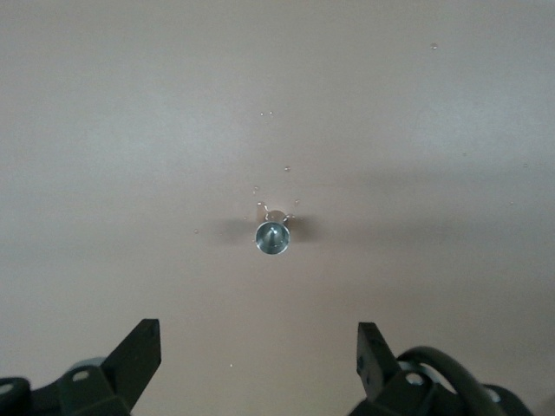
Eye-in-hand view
1. Which is closer to the camera if you compare the metal cup at (273, 237) and the surface at (285, 257)?
The metal cup at (273, 237)
2. Estimate the true distance between the surface at (22, 318) and the metal cup at (273, 237).
20.4 inches
3. Is the surface at (22, 318) nearer than 40 inches to the camera or not? Yes or no?
Yes
4. How far back from the lens is the surface at (437, 211)?
22.4 inches
